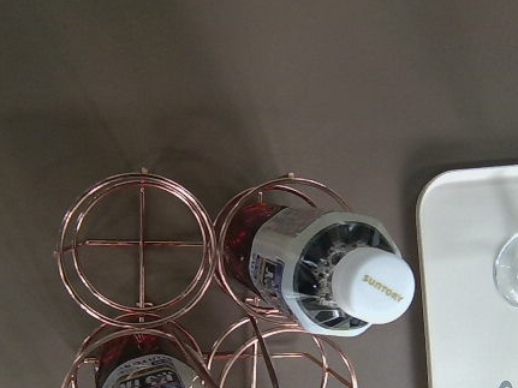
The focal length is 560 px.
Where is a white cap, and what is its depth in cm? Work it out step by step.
Location: (374, 282)
Endpoints: (333, 272), (411, 298)
Span in the image = sqrt((411 - 333)**2 + (298 - 272)**2) = 82 px
Physical span ~ 3.8 cm
Depth = focal length * physical span / span in the image = 560 * 3.8 / 82 = 26.0 cm
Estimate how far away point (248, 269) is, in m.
0.36
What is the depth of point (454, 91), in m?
0.47
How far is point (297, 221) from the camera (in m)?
0.31
